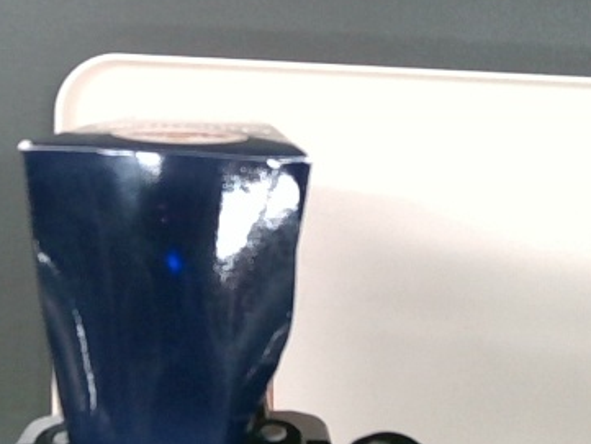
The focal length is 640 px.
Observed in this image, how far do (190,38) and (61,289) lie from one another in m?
0.264

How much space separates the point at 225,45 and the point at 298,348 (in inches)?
6.80

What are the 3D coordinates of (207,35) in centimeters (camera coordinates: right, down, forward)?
(-4.7, -9.9, 32.7)

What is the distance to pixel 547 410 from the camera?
0.394 metres

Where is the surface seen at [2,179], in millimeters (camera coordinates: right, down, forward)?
(-157, -22, 324)

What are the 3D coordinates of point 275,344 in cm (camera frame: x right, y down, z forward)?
(-0.3, 1.8, 9.8)

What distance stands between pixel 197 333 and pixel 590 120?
13.13 inches

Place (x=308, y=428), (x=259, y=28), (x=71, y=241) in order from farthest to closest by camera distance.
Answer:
(x=259, y=28) > (x=308, y=428) > (x=71, y=241)

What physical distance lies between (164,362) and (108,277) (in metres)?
0.015

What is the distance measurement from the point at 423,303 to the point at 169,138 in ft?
0.993

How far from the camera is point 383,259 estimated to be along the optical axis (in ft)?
1.195

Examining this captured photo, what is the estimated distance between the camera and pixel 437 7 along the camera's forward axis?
34.2 cm

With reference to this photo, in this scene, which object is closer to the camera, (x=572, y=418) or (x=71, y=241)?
(x=71, y=241)

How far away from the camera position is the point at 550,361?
1.276 feet

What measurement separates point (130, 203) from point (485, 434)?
1.176 feet

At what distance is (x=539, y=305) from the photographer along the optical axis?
0.382m

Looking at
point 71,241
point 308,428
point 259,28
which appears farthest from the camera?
point 259,28

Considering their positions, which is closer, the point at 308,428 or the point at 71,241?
the point at 71,241

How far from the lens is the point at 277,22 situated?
332 mm

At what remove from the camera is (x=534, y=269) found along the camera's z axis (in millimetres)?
377

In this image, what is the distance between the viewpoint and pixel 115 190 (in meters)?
0.081

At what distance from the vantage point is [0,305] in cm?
33.7
